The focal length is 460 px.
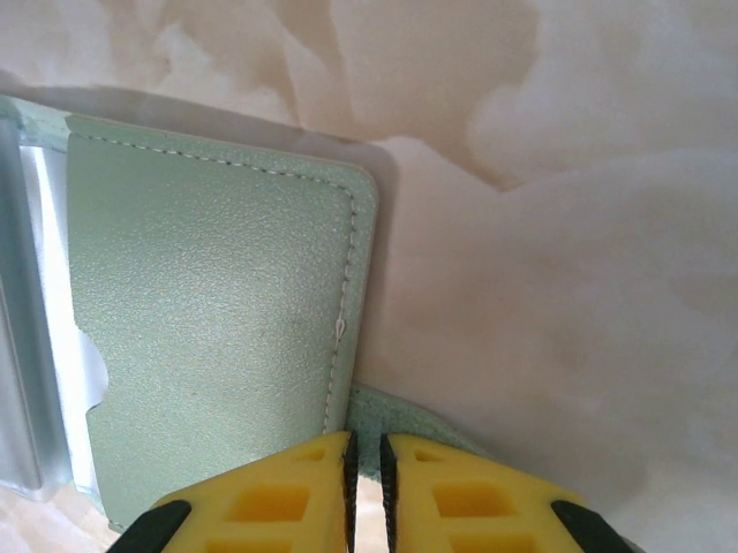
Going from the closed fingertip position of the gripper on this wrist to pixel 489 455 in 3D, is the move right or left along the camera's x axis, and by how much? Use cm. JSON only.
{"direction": "right", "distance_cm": 2.2}

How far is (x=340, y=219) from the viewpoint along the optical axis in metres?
0.077

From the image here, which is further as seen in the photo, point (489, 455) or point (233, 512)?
point (489, 455)

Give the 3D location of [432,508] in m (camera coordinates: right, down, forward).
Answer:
(0.009, 0.031, 0.062)

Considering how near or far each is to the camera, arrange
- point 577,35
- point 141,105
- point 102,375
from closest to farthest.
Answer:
point 577,35
point 141,105
point 102,375

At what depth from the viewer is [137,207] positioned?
0.085 m

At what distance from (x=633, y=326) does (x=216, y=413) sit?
81 mm

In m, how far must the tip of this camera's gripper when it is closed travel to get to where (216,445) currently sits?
0.034

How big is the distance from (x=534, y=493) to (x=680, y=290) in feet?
0.121

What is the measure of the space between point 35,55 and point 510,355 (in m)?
0.105

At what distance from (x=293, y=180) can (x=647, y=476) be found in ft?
0.262

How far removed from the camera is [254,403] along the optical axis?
93mm

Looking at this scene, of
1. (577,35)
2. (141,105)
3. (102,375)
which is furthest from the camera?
(102,375)

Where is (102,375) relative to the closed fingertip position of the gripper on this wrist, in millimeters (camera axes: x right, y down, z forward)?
(-62, -14, 10)

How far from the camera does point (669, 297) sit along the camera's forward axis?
0.067 metres

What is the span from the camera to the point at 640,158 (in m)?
0.062

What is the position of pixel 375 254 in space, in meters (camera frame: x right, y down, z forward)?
(0.001, -0.005, 0.079)

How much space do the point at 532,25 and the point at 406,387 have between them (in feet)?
0.206

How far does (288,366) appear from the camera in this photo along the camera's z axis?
0.088 m

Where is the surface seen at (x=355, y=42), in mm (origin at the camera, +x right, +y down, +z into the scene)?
(-2, -36, 68)

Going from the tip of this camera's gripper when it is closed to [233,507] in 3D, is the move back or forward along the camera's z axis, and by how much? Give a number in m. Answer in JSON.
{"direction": "back", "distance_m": 0.028}

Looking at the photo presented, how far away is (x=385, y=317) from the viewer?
83 mm

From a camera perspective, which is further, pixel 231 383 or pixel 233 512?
pixel 231 383

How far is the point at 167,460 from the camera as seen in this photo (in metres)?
0.103

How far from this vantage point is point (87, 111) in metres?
0.087

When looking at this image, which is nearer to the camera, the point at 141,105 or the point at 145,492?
the point at 141,105
